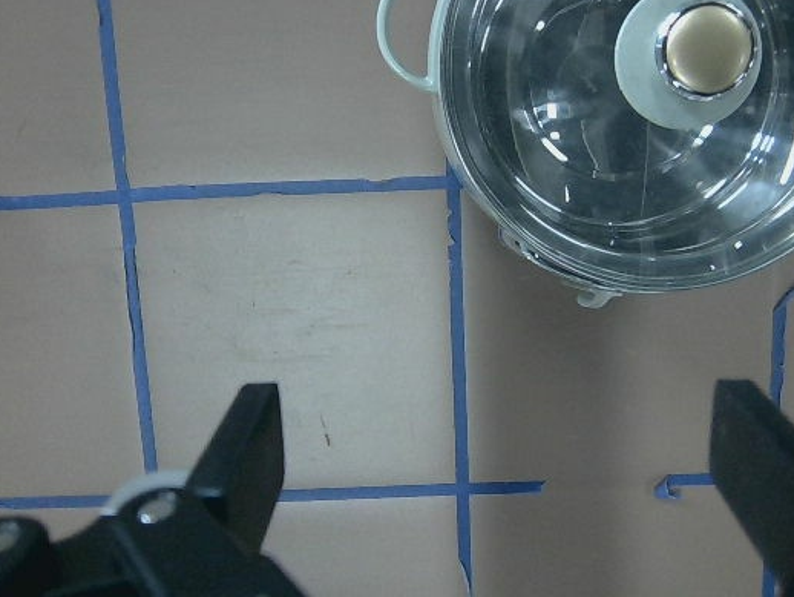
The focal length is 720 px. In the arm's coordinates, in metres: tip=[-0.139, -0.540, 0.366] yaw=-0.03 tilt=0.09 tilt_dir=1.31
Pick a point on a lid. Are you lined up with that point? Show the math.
Lid: at (670, 48)
Going straight down, the gripper lands at: (461, 219)
Offset right in the image ≈ 0.089 m
Offset up in the image ≈ 0.097 m
Image right, in the arm's axes = (cos(yaw), sin(yaw)) = (cos(-0.03), sin(-0.03)) = (1.000, -0.030)
Image up, in the arm's axes = (-sin(yaw), cos(yaw)) = (0.030, 1.000)
Move = offset right × image right + offset up × image up = 0.089 × (1.000, -0.030) + 0.097 × (0.030, 1.000) = (0.092, 0.094) m
Goal = tip + move = (-0.139, -0.540) + (0.092, 0.094) = (-0.047, -0.446) m
Length of the move = √(0.092² + 0.094²) = 0.132 m
Lined up (within 0.02 m)? 0.132 ≥ 0.02, so no
